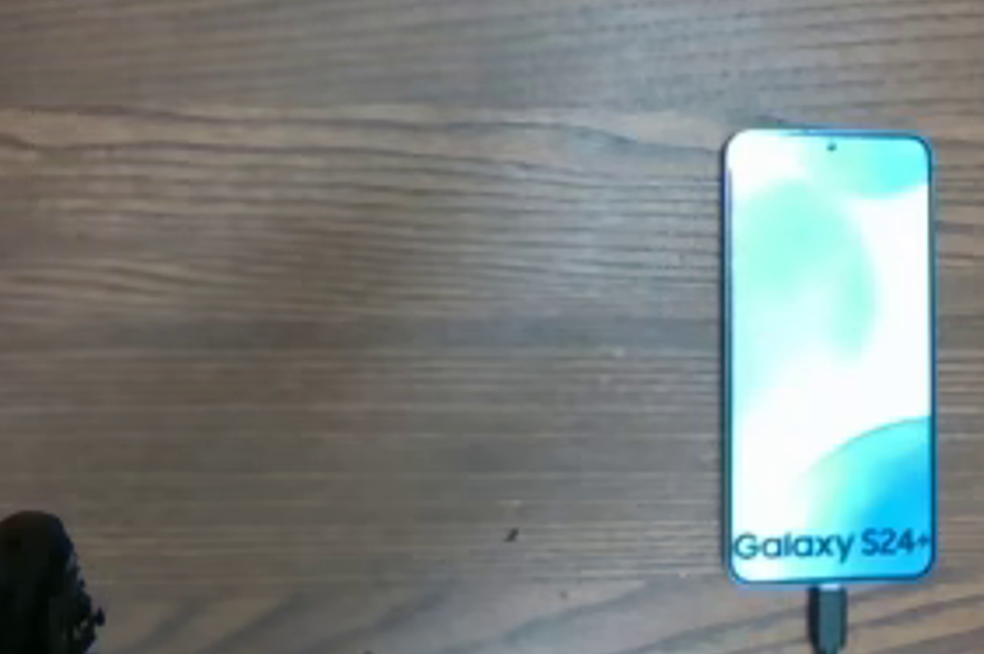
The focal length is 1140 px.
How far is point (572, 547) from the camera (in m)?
0.392
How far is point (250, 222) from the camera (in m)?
0.381
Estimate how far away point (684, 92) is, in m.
0.404
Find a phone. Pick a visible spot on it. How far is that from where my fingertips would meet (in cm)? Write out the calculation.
Where the fingertips would meet: pixel (628, 582), depth ≈ 9.5 cm
Phone: pixel (828, 190), depth ≈ 40.1 cm
Ahead = object depth − fingertip depth = 40.1 − 9.5 = 30.6 cm
Right of the fingertips ≈ 6.7 cm
Down from the fingertips ≈ -3.0 cm
Distance = √(ahead² + right² + down²) = √(30.6² + 6.7² + (-3.0)²) = 31.5 cm
